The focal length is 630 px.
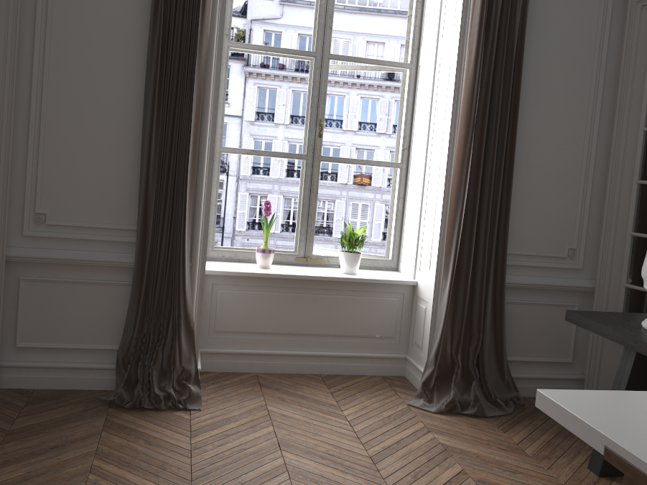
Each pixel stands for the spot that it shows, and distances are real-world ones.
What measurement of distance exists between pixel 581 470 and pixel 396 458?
96 centimetres

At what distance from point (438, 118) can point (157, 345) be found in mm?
2312

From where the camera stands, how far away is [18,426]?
10.5ft

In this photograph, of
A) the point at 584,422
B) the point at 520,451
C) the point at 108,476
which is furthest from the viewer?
the point at 520,451

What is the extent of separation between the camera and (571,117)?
4230 millimetres

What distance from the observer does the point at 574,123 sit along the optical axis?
4240mm

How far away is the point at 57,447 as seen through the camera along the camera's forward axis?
3.03 meters

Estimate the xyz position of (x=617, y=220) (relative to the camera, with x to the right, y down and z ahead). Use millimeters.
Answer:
(1925, -148, 4203)

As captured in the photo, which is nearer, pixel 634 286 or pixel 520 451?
pixel 520 451

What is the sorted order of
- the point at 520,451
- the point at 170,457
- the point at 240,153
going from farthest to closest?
the point at 240,153 > the point at 520,451 > the point at 170,457

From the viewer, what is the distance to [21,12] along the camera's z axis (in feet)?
11.3

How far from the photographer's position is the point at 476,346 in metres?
4.07

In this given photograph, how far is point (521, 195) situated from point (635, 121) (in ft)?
2.78

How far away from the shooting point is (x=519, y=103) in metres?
4.00

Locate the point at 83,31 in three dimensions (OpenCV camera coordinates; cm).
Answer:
(-137, -120, 352)

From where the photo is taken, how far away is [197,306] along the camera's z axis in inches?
152

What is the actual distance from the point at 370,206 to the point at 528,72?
363cm

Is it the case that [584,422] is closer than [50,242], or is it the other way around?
[584,422]

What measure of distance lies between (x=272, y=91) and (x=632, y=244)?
14.6ft

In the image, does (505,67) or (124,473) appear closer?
(124,473)

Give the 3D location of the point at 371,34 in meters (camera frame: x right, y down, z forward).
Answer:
(0.57, -2.45, 7.35)

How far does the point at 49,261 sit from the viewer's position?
361 centimetres

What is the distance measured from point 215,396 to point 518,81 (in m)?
2.70
